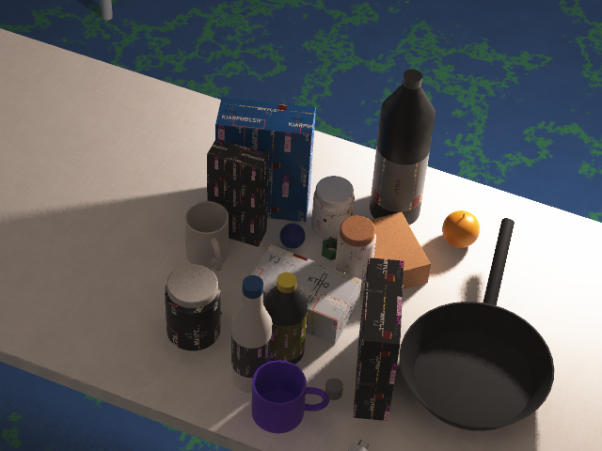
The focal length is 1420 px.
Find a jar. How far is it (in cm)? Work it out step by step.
Position in the image: (331, 206)
Edge pixels: (330, 238), (335, 175)
Span in the image = √((335 − 330)² + (238 − 175)²) = 63 px
Actual span ≈ 10.7 cm
Depth = focal length × actual span / span in the image = 1420 × 10.7 / 63 = 241.2 cm
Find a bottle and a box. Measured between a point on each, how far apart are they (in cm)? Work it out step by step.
Bottle: at (250, 334), depth ≈ 208.3 cm
Box: at (378, 339), depth ≈ 202.3 cm
Gap in the image plane ≈ 18.4 cm
Depth gap = 208.3 − 202.3 = 6.0 cm
Distance = √(gap in the image plane² + depth gap²) = √(18.4² + 6.0²) = 19.4 cm
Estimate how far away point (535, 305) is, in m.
2.327
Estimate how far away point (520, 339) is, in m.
2.255
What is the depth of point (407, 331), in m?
2.225
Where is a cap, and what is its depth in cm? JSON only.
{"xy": [334, 388], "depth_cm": 217.5}
